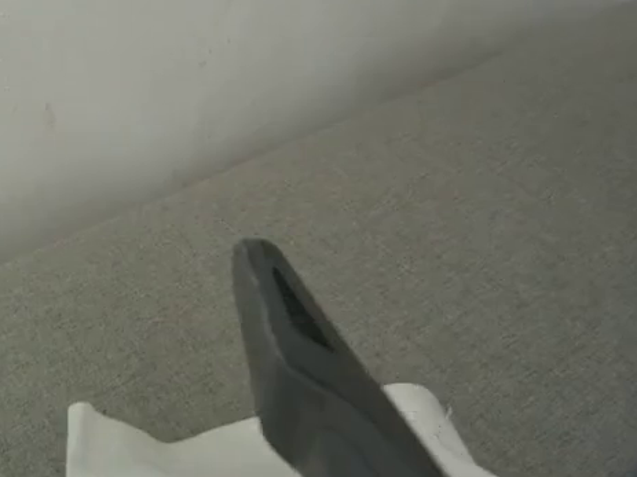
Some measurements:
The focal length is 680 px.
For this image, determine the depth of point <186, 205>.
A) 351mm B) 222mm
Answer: A
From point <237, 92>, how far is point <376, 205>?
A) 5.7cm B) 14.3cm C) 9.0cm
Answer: B
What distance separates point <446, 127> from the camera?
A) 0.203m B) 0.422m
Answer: B
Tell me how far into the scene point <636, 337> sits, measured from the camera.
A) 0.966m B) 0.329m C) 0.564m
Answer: B
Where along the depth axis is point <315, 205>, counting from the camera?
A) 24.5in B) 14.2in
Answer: B
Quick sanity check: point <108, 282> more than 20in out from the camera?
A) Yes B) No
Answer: B
